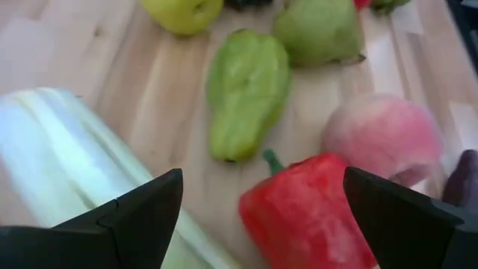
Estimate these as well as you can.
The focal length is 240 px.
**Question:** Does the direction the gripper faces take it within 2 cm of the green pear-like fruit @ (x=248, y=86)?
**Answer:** No

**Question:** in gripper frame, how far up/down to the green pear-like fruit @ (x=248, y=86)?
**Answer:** 3.1 cm up

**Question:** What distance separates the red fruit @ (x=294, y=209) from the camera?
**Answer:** ~12.5 cm

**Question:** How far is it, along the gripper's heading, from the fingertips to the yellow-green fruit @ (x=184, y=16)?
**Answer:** ~12.9 cm

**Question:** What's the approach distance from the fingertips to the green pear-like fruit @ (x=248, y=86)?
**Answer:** ~7.6 cm

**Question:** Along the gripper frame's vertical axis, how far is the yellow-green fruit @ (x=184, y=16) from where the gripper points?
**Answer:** 8.2 cm up

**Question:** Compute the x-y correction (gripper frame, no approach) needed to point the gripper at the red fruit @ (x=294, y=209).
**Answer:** 1.7 cm right / 2.3 cm down

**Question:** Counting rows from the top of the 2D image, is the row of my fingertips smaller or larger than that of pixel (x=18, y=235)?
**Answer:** Smaller

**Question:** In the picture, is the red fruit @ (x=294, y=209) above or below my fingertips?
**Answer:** Below

